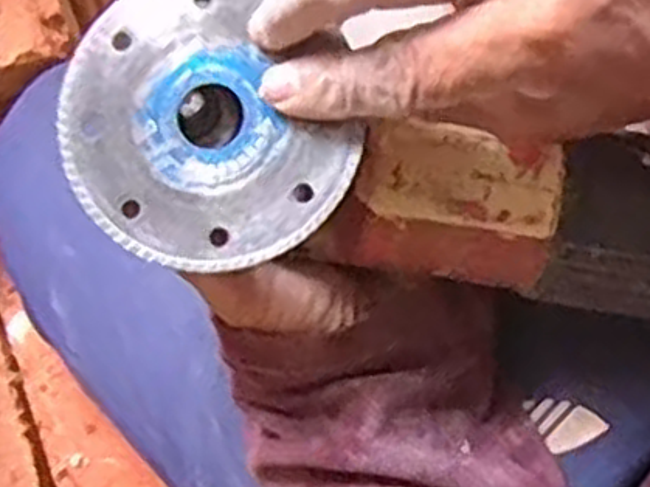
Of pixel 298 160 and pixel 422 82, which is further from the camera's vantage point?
pixel 298 160

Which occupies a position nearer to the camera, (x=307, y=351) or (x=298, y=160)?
(x=298, y=160)

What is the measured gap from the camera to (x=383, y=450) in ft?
1.146

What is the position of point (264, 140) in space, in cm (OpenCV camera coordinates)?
(-1.8, -3.0, 30.8)

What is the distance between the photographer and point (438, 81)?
27.6 cm

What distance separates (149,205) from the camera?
0.310 meters

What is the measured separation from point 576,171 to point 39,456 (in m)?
0.362

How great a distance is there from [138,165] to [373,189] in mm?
77

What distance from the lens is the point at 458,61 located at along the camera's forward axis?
10.69 inches

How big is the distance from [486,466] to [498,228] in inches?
3.24

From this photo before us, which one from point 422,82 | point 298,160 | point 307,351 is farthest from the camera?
point 307,351

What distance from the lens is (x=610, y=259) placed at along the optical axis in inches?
13.69

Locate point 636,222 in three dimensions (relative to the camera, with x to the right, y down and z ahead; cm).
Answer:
(10.3, -0.7, 34.9)

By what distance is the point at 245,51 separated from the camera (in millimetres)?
311

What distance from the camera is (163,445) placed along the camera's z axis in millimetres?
438

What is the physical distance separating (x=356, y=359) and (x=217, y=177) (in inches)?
3.36

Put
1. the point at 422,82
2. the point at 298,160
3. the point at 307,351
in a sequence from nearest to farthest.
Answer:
the point at 422,82
the point at 298,160
the point at 307,351

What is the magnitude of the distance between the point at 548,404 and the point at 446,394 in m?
0.048

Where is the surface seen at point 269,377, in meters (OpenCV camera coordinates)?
(-0.019, 0.045, 0.359)

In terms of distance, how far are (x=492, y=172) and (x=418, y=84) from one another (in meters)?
0.075

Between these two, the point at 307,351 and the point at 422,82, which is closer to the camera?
the point at 422,82

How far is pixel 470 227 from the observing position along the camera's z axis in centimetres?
34.4

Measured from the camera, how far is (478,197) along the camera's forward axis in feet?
1.129
